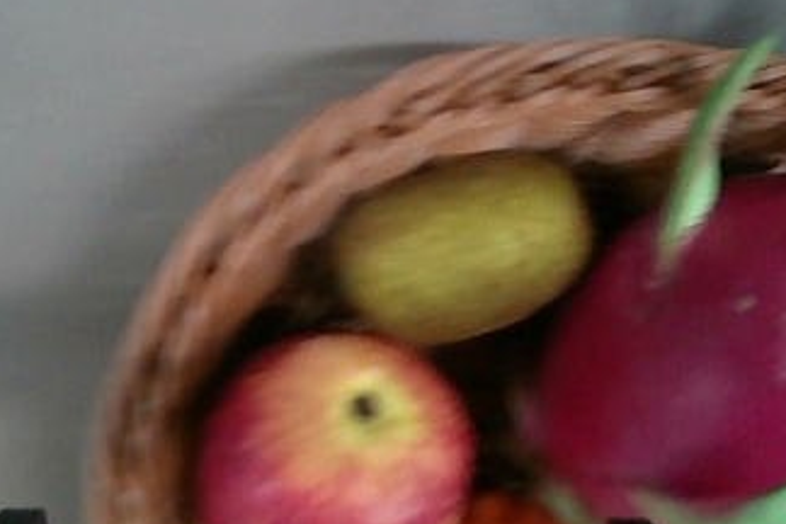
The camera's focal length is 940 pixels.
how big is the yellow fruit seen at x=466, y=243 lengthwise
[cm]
It measures roughly 6.5 cm.
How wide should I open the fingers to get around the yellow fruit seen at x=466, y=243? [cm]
I'd estimate 4.4 cm.
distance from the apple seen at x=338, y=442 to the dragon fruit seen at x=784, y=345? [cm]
I get 10.6 cm.
